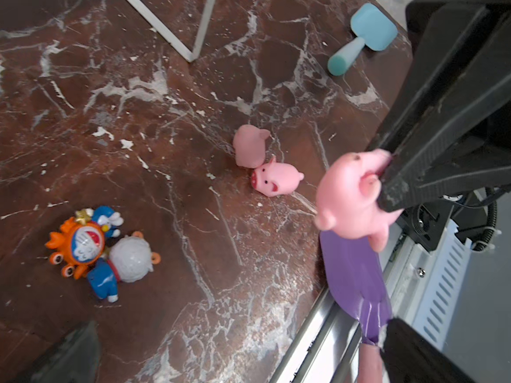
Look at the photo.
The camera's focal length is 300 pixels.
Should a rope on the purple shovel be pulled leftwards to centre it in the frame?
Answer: yes
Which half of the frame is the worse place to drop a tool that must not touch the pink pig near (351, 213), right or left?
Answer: right
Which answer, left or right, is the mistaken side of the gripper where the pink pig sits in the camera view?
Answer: left
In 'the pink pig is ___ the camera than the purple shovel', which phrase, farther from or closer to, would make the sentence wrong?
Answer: farther from
